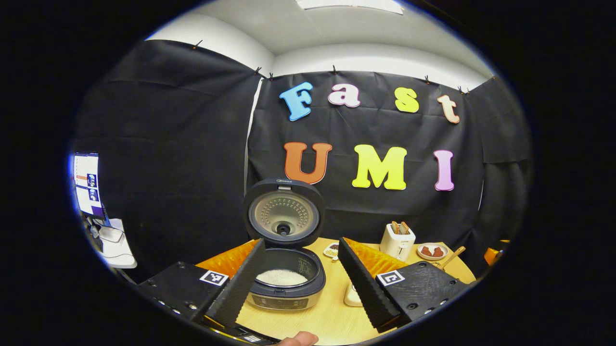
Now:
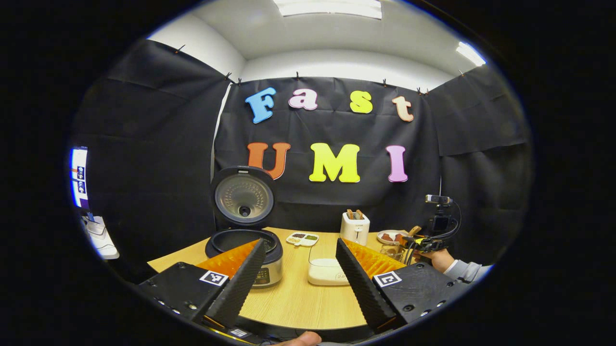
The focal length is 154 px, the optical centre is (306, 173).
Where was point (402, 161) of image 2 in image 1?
[450, 168]
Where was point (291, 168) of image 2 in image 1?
[333, 171]
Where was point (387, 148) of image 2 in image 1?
[434, 152]
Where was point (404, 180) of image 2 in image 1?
[450, 189]
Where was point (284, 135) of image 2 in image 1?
[324, 135]
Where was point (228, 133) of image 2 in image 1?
[262, 131]
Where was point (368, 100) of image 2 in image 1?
[413, 98]
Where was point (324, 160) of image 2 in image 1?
[368, 164]
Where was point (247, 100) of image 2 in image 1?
[281, 95]
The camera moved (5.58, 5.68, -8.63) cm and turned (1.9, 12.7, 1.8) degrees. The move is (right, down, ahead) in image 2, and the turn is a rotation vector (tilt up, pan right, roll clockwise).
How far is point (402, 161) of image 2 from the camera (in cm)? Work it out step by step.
Match in image 1: (450, 168)
Lens distortion: too large to triangulate
Depth ≈ 89.4 cm
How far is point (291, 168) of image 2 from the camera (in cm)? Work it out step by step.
Match in image 1: (333, 171)
Lens distortion: small
Without the rotation = (333, 171) rotated by (-1.9, -12.7, -1.8) degrees = (299, 176)
Shift in x = 299 − 291 = 8 px, too small to triangulate
Depth ≈ 98.1 cm
